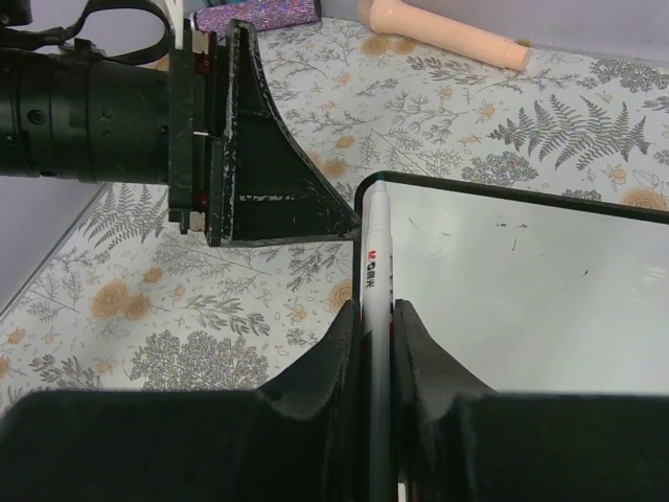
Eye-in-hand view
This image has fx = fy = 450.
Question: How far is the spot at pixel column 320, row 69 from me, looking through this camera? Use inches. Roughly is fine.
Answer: About 24 inches

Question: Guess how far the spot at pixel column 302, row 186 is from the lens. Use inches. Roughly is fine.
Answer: About 9 inches

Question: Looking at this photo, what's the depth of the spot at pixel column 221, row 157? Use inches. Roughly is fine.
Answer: About 8 inches

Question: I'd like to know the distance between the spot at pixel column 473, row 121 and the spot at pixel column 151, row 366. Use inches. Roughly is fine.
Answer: About 17 inches

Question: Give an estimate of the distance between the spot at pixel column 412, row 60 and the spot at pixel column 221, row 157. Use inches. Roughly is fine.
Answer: About 17 inches

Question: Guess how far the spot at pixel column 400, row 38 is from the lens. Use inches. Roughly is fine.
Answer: About 23 inches

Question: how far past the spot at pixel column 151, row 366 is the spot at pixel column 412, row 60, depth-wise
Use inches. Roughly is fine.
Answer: About 4 inches

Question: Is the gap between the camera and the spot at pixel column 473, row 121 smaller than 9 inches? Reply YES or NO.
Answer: NO

